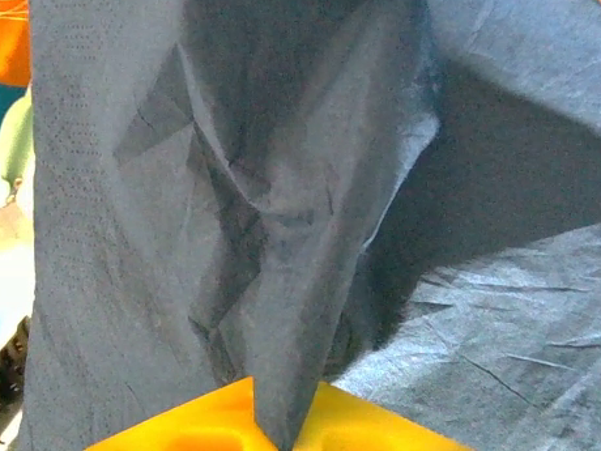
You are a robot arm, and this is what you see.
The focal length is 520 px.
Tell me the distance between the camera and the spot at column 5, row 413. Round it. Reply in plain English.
I'd say 32 centimeters.

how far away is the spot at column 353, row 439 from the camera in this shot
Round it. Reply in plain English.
The camera is 7 centimeters from the spot at column 353, row 439.

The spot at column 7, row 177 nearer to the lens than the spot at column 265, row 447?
No

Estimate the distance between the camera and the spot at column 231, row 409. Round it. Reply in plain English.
It's roughly 8 centimeters from the lens.

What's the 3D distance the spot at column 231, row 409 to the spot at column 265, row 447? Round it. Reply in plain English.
That's roughly 1 centimeter.

